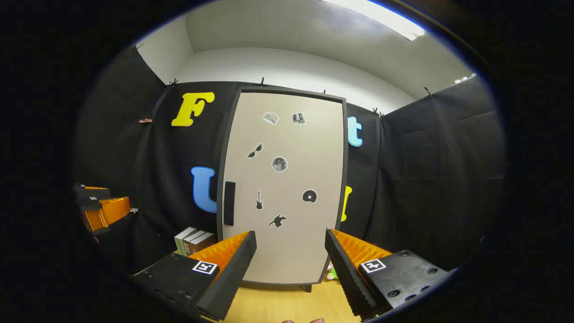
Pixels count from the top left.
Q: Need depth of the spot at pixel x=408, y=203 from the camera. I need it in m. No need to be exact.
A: 0.76 metres
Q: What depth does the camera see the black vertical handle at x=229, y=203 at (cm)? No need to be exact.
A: 40 centimetres
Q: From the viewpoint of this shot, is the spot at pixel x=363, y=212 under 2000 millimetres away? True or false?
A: True
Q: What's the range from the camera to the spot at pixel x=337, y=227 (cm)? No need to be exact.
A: 43 centimetres
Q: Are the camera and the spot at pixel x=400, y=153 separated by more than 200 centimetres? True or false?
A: False
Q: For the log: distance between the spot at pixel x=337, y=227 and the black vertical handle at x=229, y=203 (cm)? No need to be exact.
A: 36 centimetres
